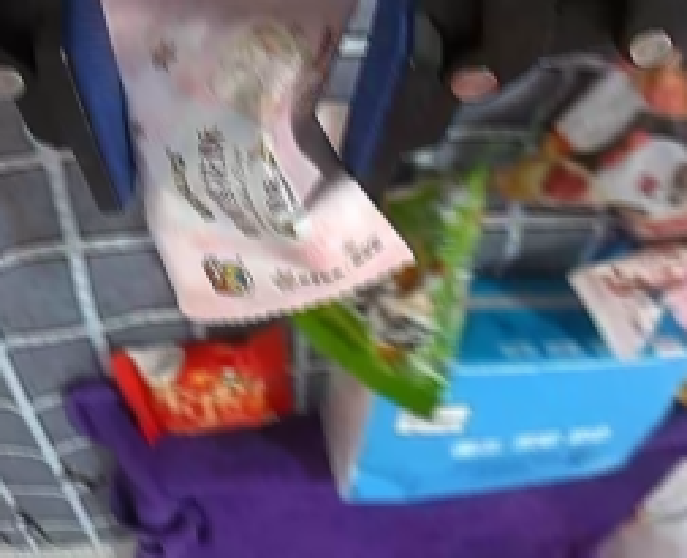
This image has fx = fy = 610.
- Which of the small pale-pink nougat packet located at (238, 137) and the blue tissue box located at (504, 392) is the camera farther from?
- the blue tissue box
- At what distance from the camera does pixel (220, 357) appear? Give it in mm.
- 239 millimeters
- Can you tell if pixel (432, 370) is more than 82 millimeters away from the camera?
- yep
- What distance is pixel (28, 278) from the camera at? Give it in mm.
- 206 millimeters
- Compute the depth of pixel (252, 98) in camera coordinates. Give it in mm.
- 95 millimeters
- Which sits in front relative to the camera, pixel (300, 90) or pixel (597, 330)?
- pixel (300, 90)
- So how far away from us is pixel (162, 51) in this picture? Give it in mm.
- 97 millimeters
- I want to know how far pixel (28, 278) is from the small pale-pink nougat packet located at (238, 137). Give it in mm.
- 149 millimeters
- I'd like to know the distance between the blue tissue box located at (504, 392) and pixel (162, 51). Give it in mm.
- 172 millimeters
